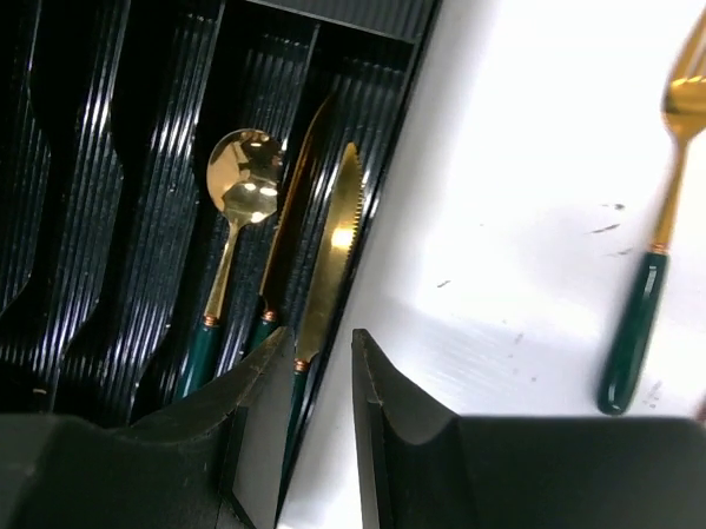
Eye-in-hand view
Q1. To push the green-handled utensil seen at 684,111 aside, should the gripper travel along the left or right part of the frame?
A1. right

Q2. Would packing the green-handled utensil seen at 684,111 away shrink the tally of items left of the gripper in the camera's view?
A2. no

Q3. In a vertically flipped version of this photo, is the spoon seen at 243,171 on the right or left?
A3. left

